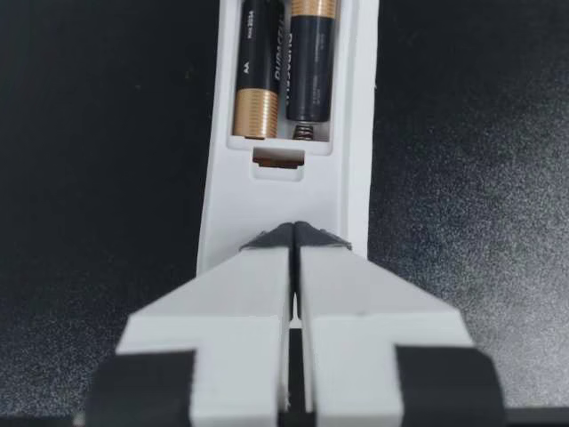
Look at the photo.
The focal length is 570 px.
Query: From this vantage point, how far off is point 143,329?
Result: ~2.5 inches
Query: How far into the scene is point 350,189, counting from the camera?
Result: ~6.8 inches
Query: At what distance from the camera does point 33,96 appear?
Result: ~7.7 inches
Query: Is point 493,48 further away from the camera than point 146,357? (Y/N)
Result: Y
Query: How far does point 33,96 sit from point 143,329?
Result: ~6.3 inches
